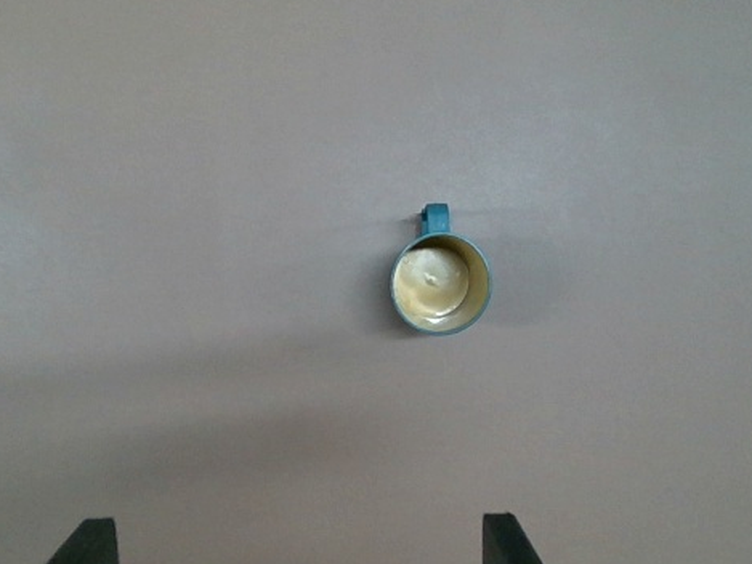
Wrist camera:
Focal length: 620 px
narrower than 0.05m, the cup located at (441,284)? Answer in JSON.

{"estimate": false}

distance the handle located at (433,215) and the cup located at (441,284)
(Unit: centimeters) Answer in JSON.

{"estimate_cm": 7.9}

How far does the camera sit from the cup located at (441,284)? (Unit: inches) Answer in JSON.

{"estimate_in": 23.1}

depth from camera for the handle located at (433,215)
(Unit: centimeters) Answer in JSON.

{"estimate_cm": 53.6}

